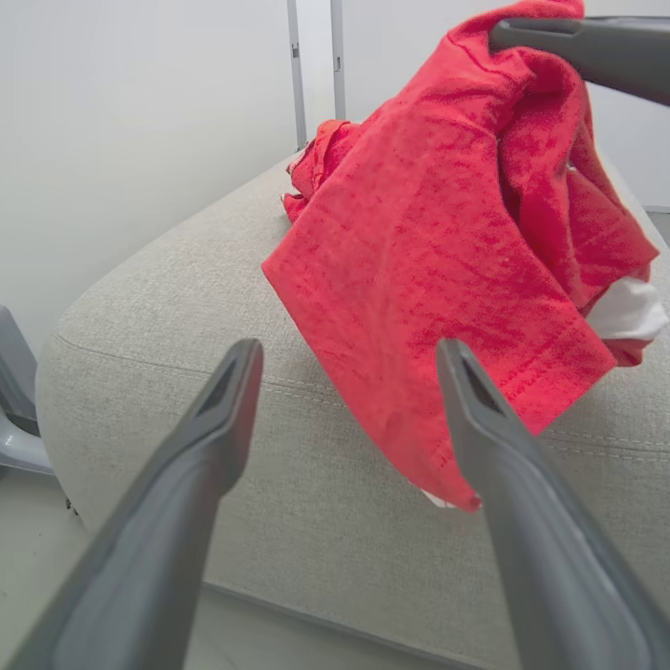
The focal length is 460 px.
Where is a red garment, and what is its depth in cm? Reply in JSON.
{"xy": [463, 238], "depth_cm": 15.4}
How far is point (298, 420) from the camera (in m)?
0.287
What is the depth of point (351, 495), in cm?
28.5
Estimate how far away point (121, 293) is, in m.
0.381
